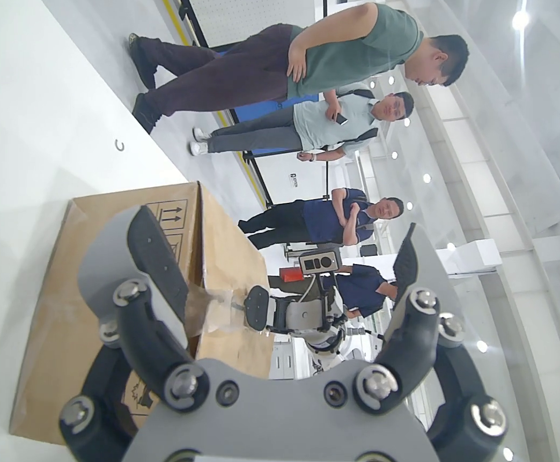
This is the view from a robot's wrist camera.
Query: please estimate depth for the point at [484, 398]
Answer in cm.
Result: 6.5 centimetres
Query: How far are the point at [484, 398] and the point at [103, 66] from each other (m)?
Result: 1.557 metres
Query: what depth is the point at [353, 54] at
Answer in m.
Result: 0.994 metres
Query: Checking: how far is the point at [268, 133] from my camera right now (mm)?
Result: 1748 millimetres
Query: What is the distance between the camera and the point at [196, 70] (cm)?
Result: 116.7 centimetres
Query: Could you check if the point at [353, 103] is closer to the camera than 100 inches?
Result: Yes
